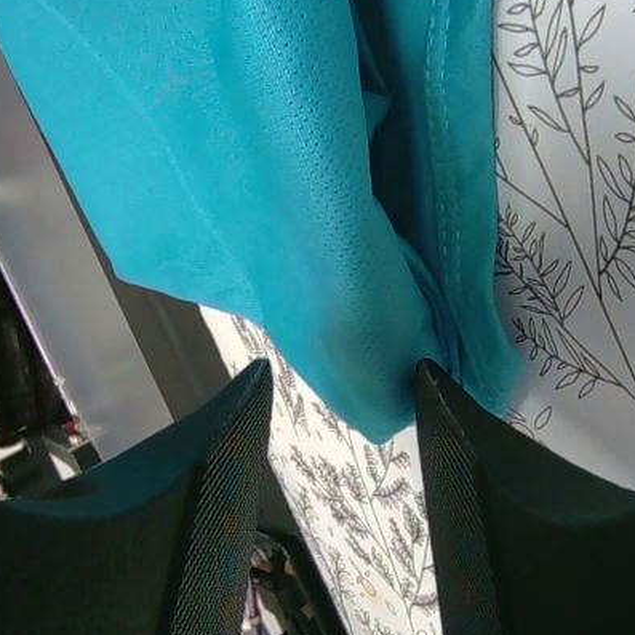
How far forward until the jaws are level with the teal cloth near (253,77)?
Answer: 0.02 metres
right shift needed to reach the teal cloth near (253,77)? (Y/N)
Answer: N
